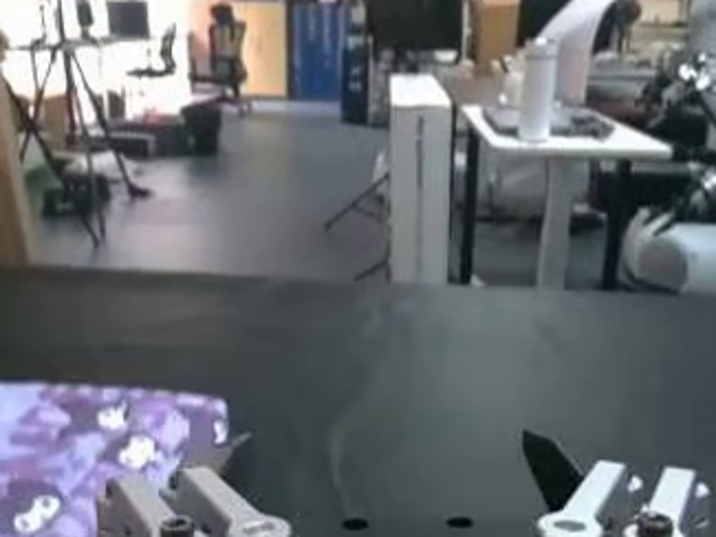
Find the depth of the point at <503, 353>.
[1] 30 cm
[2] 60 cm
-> 2
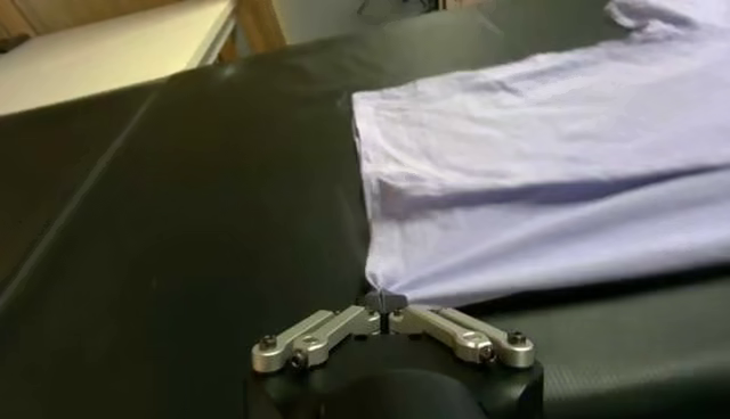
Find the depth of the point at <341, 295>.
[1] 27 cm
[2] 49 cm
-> 1
